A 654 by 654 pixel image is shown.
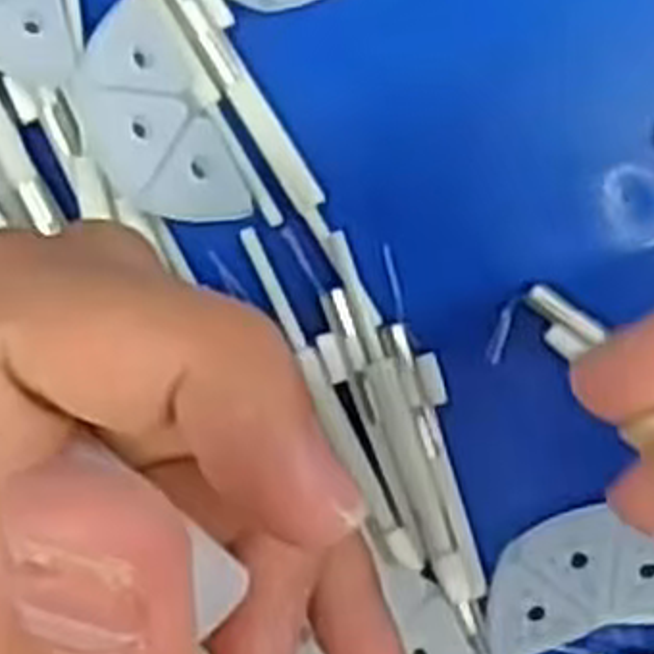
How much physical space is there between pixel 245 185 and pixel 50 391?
0.329ft

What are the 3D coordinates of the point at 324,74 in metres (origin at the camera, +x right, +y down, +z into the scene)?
(-0.001, -0.042, 0.248)

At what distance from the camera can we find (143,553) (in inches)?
4.72

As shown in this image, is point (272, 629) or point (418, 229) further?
point (418, 229)

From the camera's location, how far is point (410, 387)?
0.817ft

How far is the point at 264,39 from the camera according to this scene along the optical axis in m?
0.247

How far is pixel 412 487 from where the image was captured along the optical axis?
0.248 meters

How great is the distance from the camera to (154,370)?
0.498 ft

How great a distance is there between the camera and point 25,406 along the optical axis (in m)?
0.154

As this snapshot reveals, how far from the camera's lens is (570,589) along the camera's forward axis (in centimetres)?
24.9

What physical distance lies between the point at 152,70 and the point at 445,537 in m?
0.091

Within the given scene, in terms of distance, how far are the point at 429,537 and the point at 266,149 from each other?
0.231ft

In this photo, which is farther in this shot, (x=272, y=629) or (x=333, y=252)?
(x=333, y=252)

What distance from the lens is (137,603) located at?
12.1cm

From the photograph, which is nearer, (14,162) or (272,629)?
(272,629)

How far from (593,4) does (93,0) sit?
83mm

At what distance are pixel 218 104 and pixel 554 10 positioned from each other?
5.8 centimetres

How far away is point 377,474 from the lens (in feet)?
0.826

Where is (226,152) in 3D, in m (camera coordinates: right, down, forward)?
(-0.017, -0.029, 0.247)

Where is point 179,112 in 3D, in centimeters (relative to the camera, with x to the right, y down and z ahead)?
(-2.4, -3.5, 24.3)
